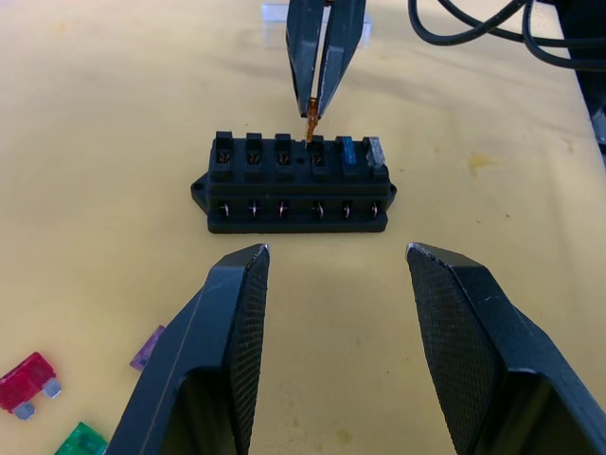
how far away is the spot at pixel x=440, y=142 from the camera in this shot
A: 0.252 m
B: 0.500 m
A
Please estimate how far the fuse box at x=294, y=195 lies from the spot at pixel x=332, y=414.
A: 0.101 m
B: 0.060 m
A
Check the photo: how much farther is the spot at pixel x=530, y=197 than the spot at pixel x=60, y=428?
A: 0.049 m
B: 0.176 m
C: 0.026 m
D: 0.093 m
D
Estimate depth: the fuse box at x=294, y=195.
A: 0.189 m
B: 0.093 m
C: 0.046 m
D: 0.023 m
A
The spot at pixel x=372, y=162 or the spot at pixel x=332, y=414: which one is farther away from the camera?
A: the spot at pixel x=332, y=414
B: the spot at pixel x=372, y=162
B
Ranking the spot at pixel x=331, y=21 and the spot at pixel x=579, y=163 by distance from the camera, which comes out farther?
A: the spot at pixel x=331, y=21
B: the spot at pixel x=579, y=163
B
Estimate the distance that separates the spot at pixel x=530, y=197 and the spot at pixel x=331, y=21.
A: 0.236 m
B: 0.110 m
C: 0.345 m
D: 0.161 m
D
